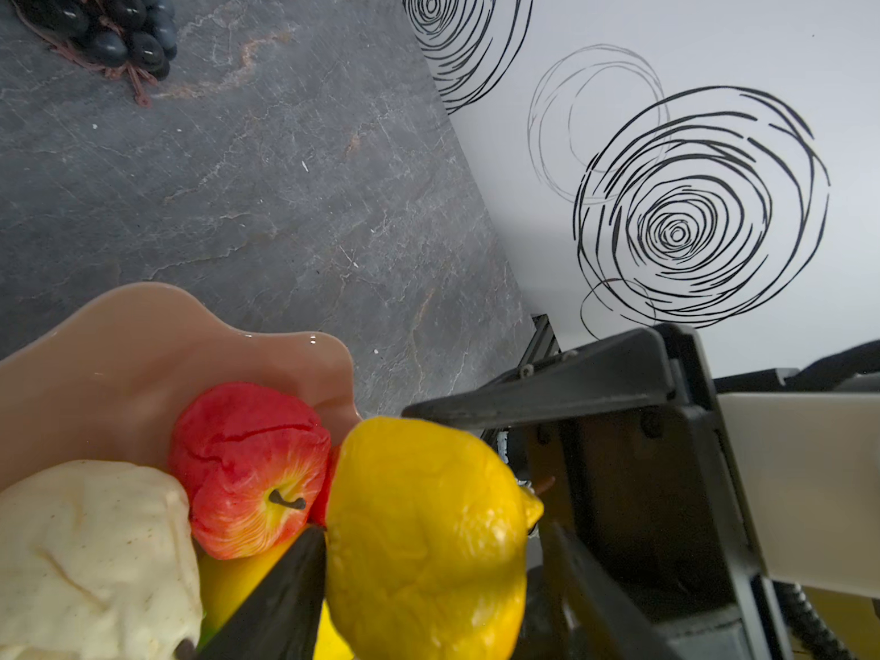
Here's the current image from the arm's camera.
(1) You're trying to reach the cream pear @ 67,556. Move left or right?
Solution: left
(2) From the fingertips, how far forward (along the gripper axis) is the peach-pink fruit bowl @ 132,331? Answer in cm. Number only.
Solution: 8.1
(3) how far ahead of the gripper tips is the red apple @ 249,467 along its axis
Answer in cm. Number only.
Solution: 5.5
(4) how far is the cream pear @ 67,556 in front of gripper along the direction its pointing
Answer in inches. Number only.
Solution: 0.6
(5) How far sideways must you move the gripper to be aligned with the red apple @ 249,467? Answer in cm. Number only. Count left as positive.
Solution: 7.6
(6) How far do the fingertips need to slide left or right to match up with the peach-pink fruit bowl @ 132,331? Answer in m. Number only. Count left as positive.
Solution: 0.126
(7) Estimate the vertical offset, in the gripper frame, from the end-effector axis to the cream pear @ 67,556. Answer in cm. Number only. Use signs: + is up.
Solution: -2.4
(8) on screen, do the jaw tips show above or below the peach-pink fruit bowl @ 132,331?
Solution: below
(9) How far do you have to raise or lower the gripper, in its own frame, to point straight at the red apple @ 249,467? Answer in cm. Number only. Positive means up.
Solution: -3.2
